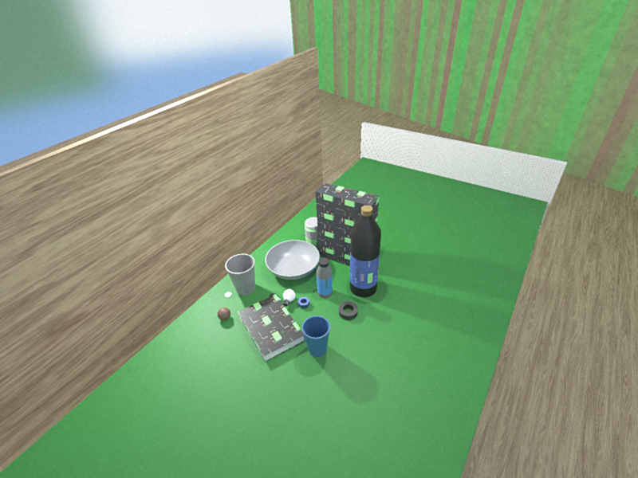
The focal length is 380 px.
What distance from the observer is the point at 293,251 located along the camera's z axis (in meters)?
1.354

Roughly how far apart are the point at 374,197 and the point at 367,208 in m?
0.124

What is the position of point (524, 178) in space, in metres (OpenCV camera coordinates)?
(0.850, -0.249, 1.558)

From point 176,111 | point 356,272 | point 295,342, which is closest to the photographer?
point 295,342

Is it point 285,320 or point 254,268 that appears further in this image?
point 254,268

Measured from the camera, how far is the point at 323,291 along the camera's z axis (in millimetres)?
1178

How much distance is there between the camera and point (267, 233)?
1.896m

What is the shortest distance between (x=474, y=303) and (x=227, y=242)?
102.8 cm

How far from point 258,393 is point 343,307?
0.347 metres

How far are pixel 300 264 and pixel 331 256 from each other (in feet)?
0.368

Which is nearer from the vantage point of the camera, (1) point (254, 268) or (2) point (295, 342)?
(2) point (295, 342)

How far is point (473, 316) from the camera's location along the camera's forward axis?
1.116 meters

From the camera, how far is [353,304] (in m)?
1.146

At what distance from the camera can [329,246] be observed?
1.296 meters

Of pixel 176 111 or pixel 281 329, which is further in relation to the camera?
pixel 176 111

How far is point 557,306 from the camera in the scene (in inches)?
91.34

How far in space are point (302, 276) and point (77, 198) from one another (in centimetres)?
68.4

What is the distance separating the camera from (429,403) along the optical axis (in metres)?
0.917

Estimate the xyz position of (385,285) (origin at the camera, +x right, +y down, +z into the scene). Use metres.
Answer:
(0.217, 0.152, 1.228)

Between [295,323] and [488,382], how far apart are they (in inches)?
20.86

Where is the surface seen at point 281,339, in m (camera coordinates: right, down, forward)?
(-0.106, 0.281, 1.048)

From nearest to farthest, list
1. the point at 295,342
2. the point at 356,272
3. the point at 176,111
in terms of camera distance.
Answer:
1. the point at 295,342
2. the point at 356,272
3. the point at 176,111

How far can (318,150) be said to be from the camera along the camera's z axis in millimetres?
2063
